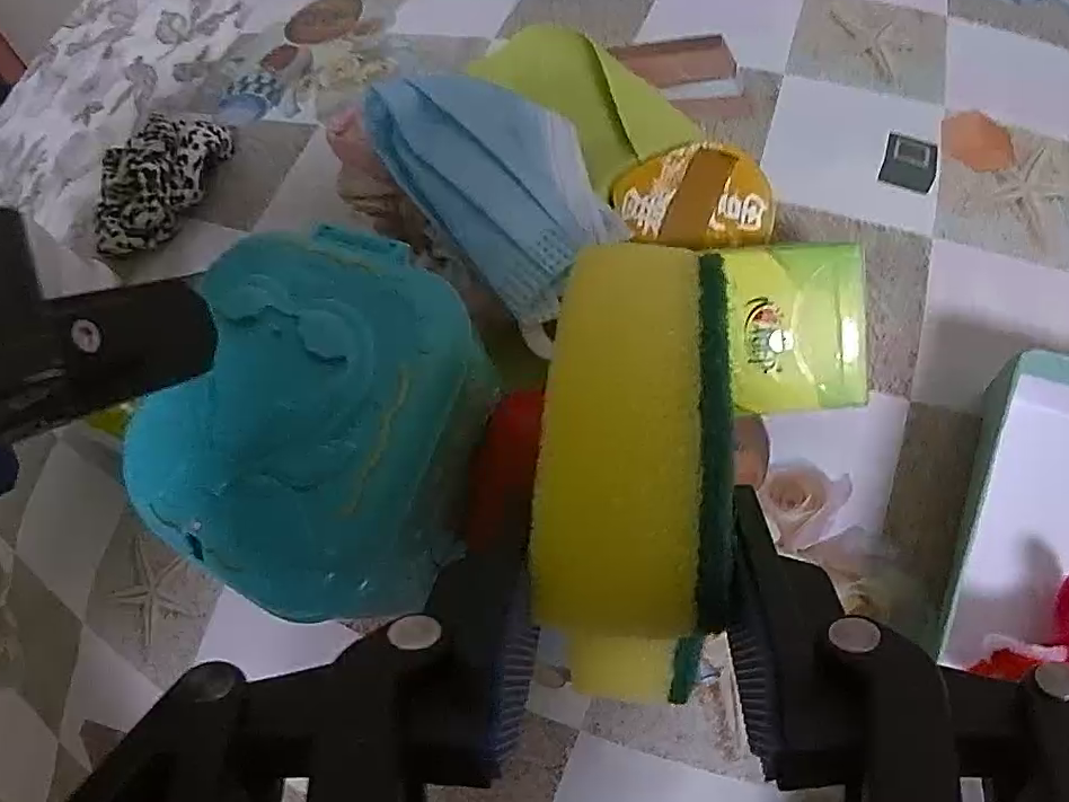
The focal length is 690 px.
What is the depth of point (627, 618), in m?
0.097
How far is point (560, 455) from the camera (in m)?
0.106
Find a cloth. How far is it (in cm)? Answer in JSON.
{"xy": [158, 174], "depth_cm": 25.4}
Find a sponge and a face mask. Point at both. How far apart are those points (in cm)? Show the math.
Sponge: at (634, 459), depth ≈ 10.5 cm
Face mask: at (489, 164), depth ≈ 18.6 cm
Offset in the image plane ≈ 7.5 cm
Depth offset = 18.6 - 10.5 = 8.1 cm
Total distance = √(offset in the image plane² + depth offset²) = √(7.5² + 8.1²) = 11.0 cm
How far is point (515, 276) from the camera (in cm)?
17.5
